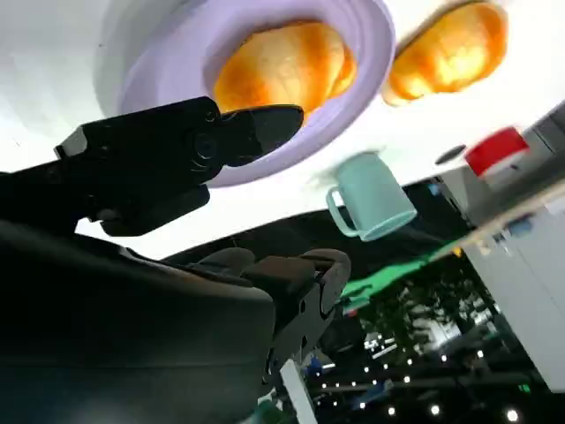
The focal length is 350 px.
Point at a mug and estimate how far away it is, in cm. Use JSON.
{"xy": [377, 203], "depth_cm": 42.8}
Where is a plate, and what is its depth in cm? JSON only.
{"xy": [187, 52], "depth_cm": 20.1}
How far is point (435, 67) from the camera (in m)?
0.278
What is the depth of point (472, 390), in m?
4.060
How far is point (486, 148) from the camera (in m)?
0.617
